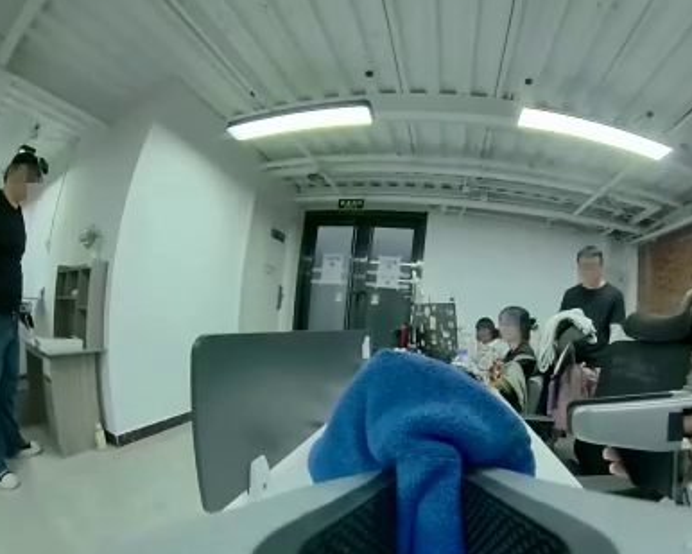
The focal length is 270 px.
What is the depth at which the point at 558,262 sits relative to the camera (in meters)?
3.109

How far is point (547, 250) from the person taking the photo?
320.0cm

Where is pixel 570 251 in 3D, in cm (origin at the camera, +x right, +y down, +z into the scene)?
(312.6, -52.3, 307.1)

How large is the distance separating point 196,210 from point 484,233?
346.9cm

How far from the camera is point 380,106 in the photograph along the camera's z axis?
2190 mm

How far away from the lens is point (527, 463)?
0.231ft

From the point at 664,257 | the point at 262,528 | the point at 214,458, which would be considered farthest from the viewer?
the point at 664,257

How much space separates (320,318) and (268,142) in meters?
2.459

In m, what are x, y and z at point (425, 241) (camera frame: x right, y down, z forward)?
(1.125, -0.546, 3.852)

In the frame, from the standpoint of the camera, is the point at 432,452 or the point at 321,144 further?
the point at 321,144

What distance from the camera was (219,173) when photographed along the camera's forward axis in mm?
2789

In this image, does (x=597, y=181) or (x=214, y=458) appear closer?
(x=214, y=458)

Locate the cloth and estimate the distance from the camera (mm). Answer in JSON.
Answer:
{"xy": [427, 513], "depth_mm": 67}

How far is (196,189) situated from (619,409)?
3030mm

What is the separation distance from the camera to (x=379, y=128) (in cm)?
267.0

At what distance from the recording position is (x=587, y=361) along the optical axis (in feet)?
3.982

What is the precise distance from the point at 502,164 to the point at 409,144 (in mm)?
996

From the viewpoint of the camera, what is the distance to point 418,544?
0.210ft
